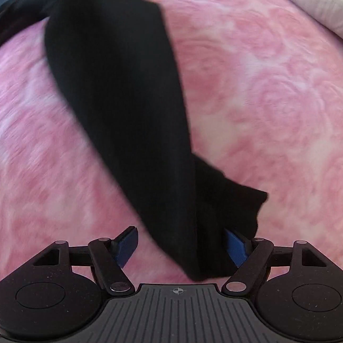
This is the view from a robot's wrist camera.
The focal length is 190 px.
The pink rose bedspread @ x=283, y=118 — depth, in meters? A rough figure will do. Approximately 0.20 meters.
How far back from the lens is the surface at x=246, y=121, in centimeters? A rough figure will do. Approximately 20 centimeters.
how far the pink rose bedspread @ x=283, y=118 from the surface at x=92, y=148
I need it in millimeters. Approximately 217 millimeters.
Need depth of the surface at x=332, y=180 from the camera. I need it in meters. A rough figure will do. Approximately 0.19 meters.
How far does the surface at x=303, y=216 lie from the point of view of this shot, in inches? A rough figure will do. Approximately 7 inches.
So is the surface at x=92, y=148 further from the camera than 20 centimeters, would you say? No.
